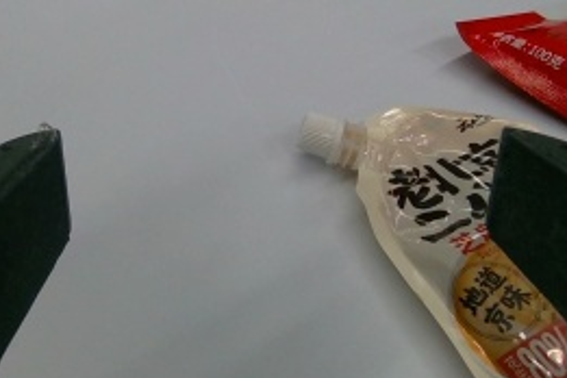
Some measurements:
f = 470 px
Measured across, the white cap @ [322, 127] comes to 1.8 centimetres.
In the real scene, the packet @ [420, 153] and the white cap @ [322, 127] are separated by 4.5 centimetres, point to point.
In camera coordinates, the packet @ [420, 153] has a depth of 20.3 centimetres.
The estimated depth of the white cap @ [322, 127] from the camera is 19.8 centimetres.
